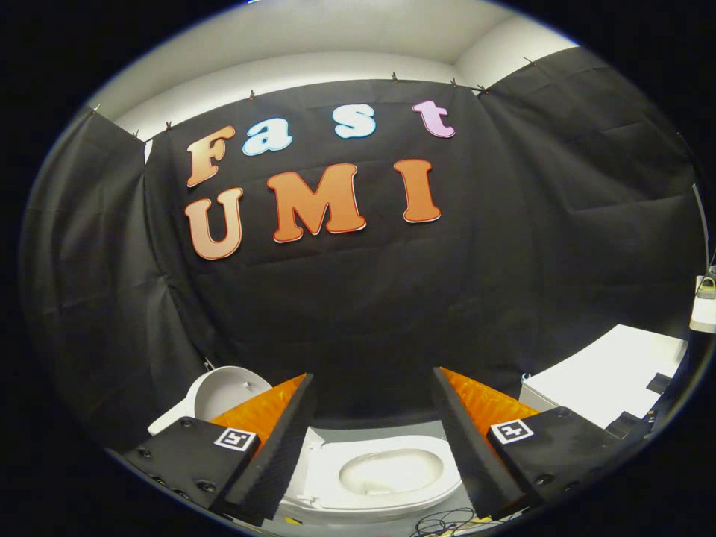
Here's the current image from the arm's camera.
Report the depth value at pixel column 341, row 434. The camera is 41.7 inches from pixel column 341, row 434.
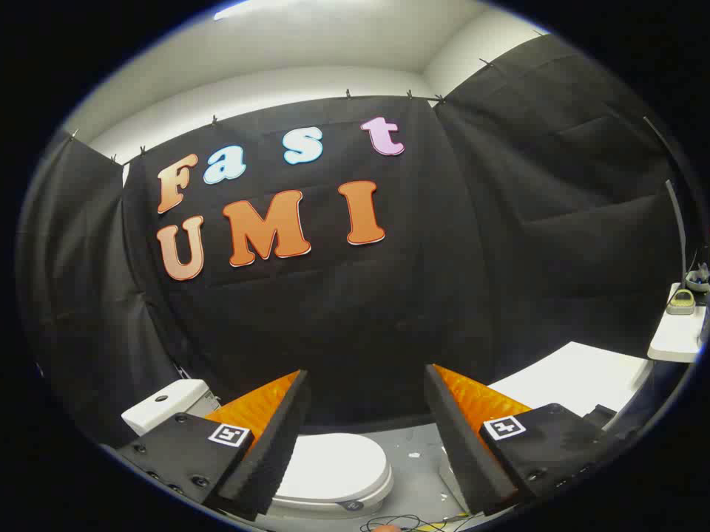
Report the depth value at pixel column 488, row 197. The camera is 41.4 inches from pixel column 488, row 197.
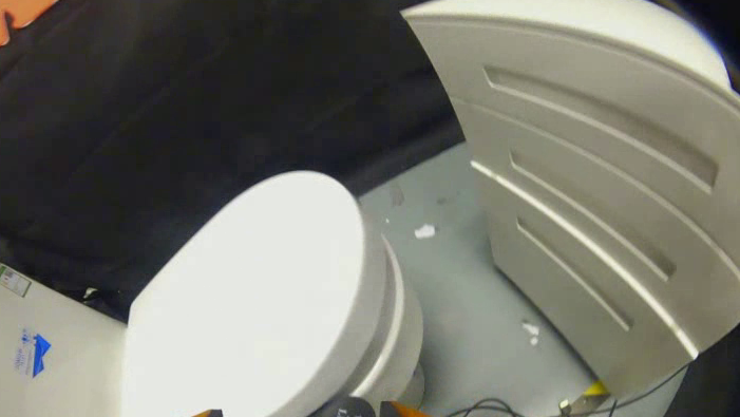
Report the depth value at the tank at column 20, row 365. The camera is 9.8 inches from the tank at column 20, row 365.
